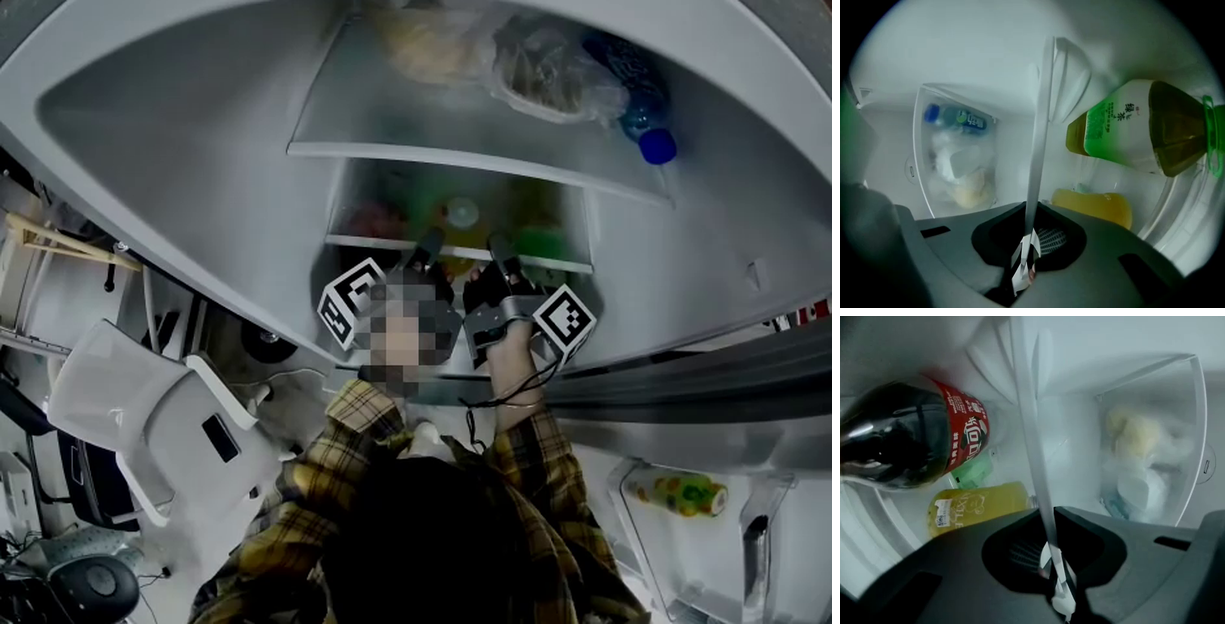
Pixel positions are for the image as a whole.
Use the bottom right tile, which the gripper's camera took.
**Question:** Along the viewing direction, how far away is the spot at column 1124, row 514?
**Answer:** 25.8 cm.

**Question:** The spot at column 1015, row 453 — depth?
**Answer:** 33.0 cm.

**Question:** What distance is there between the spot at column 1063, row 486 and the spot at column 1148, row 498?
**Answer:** 25.1 cm.

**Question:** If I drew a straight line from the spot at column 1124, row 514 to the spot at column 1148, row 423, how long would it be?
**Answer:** 25.5 cm.

